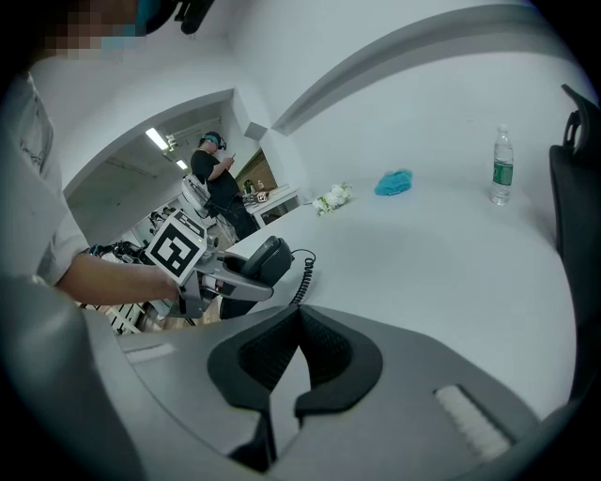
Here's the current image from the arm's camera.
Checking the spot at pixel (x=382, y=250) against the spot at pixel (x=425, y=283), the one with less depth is the spot at pixel (x=425, y=283).
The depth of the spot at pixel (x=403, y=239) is 11.4 inches.
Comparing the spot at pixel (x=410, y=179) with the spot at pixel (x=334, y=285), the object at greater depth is the spot at pixel (x=410, y=179).
